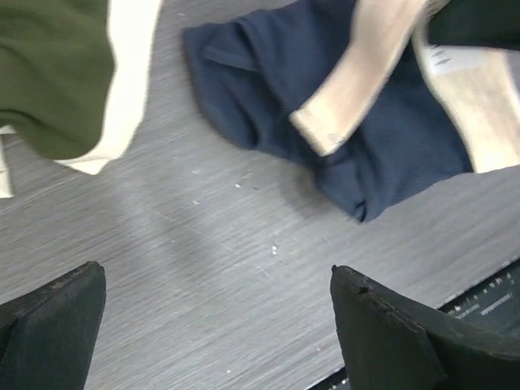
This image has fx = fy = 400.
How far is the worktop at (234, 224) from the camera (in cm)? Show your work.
Physical size ≈ 26.3 cm
Opposite edges: (150, 89), (329, 376)
Size in pixels = √((329 − 150)² + (376 − 89)²) = 338 px
Distance from the camera = focal length × physical size ÷ size in pixels = 400 × 26.3 ÷ 338 = 31.1 cm
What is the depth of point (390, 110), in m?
0.25
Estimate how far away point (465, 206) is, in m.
0.36
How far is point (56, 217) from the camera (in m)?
0.27
